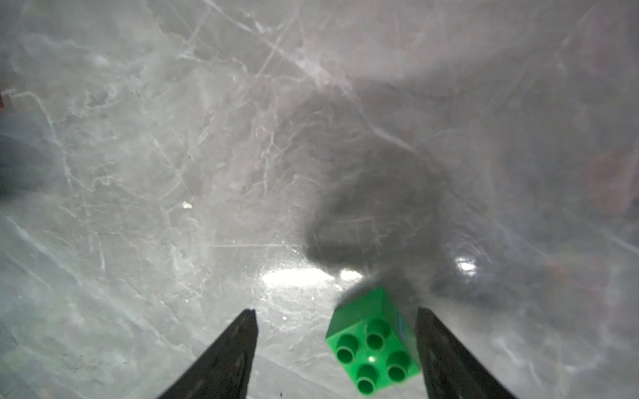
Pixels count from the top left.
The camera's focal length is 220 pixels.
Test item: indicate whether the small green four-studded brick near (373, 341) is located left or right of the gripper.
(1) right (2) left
1
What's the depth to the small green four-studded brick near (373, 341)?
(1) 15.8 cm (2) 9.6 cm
2
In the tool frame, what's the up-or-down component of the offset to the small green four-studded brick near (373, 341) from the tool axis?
Down by 0.8 cm.
